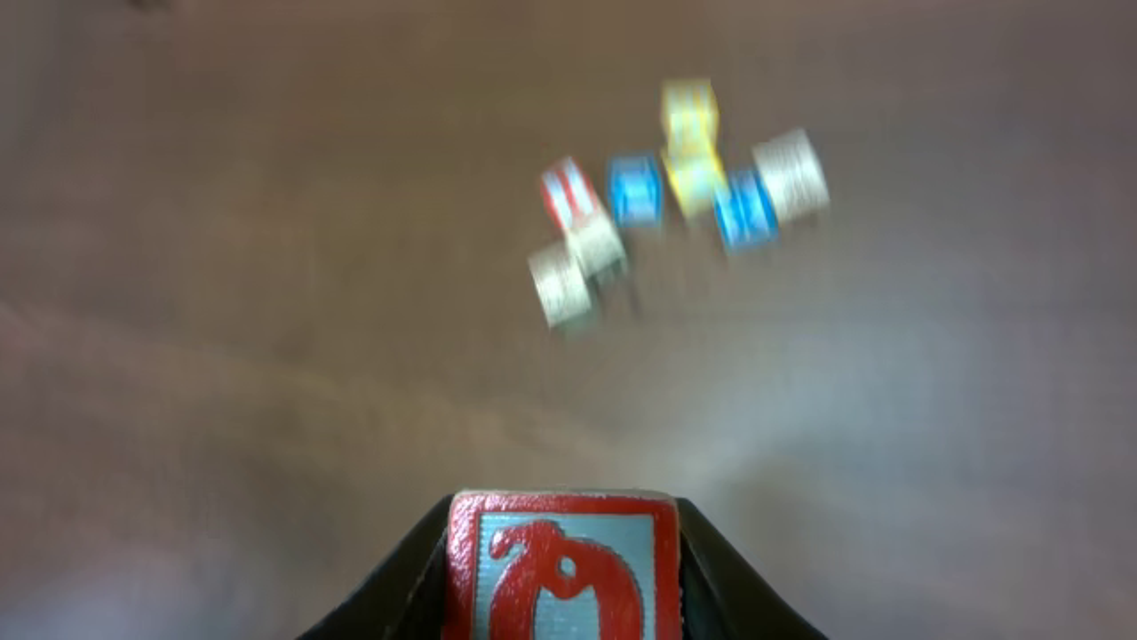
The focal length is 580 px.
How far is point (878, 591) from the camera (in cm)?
28.5
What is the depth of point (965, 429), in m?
0.291
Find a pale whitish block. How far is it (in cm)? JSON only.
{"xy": [779, 166], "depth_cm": 36.4}
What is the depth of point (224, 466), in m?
0.450
